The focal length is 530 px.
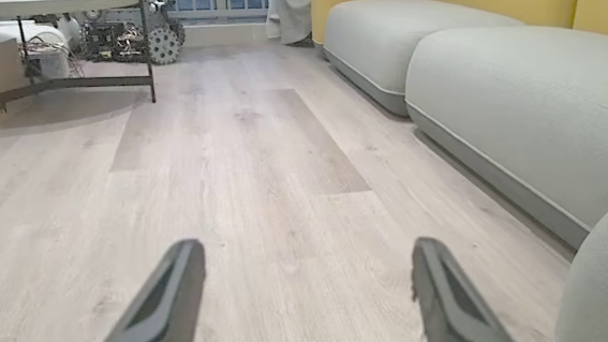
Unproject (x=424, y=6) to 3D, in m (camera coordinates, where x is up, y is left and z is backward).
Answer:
(0.698, -0.508, -2.239)

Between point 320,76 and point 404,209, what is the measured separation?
1479 millimetres

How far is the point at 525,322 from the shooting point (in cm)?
88.4

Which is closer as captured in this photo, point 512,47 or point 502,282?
point 502,282

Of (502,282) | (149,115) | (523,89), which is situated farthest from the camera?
(149,115)

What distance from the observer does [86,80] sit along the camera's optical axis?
2.293m

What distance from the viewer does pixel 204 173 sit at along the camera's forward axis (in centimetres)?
155.9

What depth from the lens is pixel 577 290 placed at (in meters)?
0.627

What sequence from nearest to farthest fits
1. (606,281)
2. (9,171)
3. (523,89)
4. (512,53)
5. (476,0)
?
(606,281), (523,89), (512,53), (9,171), (476,0)

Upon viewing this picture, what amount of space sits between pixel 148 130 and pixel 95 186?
0.491 meters

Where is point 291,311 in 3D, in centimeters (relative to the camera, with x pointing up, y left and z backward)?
(-25.5, 2.4, -94.7)

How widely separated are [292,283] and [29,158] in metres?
1.122

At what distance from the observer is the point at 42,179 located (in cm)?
154.9

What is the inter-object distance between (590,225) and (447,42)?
80.8cm

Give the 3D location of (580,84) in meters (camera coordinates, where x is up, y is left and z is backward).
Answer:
(0.176, -0.558, -1.045)

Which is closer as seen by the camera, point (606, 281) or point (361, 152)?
point (606, 281)

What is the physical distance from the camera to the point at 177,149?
174.1cm

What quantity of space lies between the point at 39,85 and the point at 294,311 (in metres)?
1.762

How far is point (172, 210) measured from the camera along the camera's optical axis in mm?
1335

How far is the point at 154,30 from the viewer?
118.82 inches

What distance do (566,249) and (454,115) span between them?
0.516 metres

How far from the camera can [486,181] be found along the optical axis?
143.6cm

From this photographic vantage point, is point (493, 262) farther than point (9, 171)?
No
